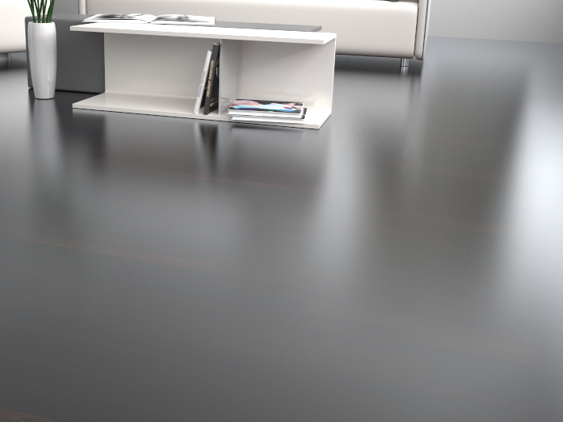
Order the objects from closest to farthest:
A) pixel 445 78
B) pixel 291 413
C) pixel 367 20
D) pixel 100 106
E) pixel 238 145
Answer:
1. pixel 291 413
2. pixel 238 145
3. pixel 100 106
4. pixel 445 78
5. pixel 367 20

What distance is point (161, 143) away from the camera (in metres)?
2.19

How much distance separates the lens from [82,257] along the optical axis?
133 cm

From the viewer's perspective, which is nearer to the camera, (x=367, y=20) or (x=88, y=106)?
(x=88, y=106)

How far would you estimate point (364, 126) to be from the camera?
8.36 feet

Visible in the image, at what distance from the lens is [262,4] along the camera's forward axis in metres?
4.18

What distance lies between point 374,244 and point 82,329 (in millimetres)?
640

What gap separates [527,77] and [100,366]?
3512 millimetres

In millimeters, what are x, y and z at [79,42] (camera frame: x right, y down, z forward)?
(-863, -721, 2903)

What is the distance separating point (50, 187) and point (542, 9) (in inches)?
212

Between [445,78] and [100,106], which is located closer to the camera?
[100,106]

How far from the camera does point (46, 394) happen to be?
0.92 meters

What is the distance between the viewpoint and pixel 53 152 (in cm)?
203

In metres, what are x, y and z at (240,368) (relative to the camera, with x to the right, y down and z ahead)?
(-0.06, 0.22, 1.00)

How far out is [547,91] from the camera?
11.4 feet

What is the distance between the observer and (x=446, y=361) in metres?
1.05

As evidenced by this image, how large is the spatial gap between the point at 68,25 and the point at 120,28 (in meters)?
0.48

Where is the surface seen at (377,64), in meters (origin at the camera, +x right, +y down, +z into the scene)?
(0.59, -0.89, 4.25)

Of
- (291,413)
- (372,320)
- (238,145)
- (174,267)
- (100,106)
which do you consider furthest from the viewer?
(100,106)

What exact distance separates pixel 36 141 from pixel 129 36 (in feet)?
2.77

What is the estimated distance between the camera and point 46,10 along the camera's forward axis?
382 cm

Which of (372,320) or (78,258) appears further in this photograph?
(78,258)

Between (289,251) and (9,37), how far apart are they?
2.92 metres
